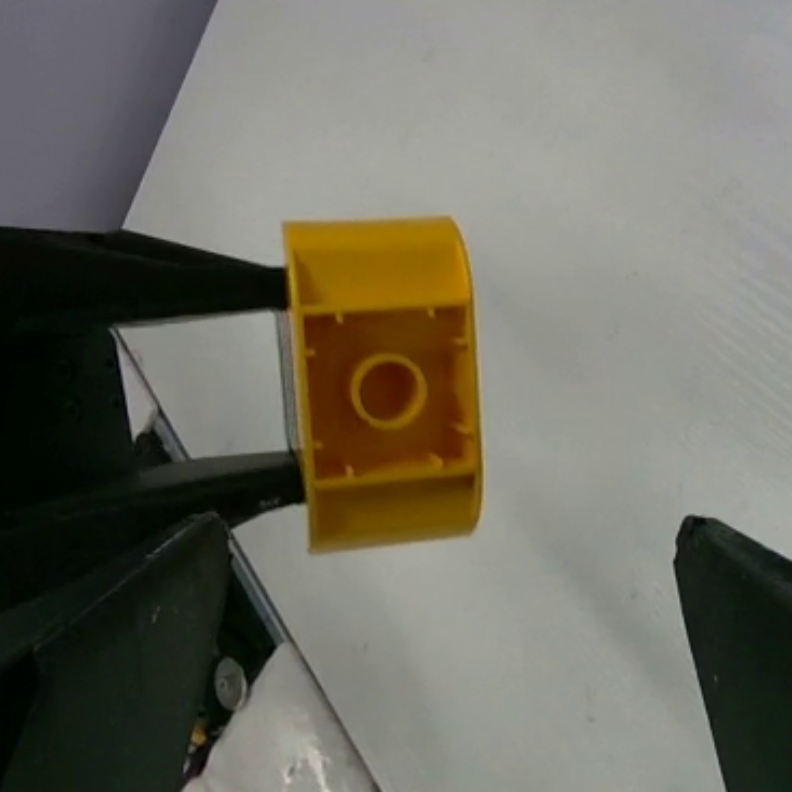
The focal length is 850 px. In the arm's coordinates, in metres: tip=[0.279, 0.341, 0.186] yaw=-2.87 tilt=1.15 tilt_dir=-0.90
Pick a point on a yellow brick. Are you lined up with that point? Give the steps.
Yellow brick: at (387, 383)
Going straight down, the gripper lands at: (486, 534)
Gap right in the picture ~ -0.007 m
Gap up in the picture ~ 0.027 m
Picture right, in the arm's axes = (cos(yaw), sin(yaw)) = (cos(-2.87), sin(-2.87)) = (-0.963, -0.268)
Picture up, in the arm's axes = (-sin(yaw), cos(yaw)) = (0.268, -0.963)
Move = gap right * picture right + gap up * picture up = -0.007 * (-0.963, -0.268) + 0.027 * (0.268, -0.963) = (0.014, -0.024) m
Goal = tip + move = (0.279, 0.341) + (0.014, -0.024) = (0.293, 0.317) m
Length of the move = sqrt(0.014**2 + (-0.024)**2) = 0.028 m
Lined up (within 0.02 m)? 0.028 >= 0.02, so no
